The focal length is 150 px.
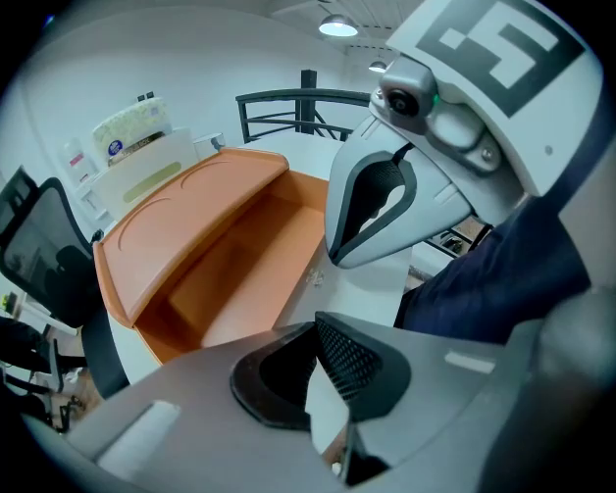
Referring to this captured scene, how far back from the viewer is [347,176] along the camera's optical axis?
0.348 feet

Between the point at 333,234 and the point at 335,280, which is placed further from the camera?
the point at 335,280

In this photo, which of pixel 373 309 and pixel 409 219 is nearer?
pixel 409 219

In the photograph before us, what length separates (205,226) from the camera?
125 mm

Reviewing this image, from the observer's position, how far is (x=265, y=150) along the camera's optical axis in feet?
1.452

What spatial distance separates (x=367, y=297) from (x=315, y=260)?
76mm

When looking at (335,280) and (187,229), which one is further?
(335,280)

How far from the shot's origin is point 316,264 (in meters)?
0.182

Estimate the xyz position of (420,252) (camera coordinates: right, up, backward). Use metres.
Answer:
(0.991, -0.055, -1.124)

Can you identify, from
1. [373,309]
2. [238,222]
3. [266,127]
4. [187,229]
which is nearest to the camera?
[187,229]

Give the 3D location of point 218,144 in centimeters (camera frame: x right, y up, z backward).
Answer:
(-20.2, 22.9, -26.3)

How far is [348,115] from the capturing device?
201.0 centimetres

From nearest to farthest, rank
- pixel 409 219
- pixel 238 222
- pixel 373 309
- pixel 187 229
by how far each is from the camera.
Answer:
pixel 409 219
pixel 187 229
pixel 373 309
pixel 238 222

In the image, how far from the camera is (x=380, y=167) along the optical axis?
0.305 ft

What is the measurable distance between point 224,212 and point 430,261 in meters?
1.481

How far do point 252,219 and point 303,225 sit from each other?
78 mm

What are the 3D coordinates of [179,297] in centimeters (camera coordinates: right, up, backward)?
(-14.8, -5.9, -13.4)

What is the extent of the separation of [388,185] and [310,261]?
0.389ft

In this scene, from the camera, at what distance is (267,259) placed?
178 mm

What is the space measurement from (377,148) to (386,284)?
14.9 cm

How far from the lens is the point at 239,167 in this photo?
192mm

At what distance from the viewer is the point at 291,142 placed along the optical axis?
1.663 ft

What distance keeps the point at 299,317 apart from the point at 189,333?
0.390 ft
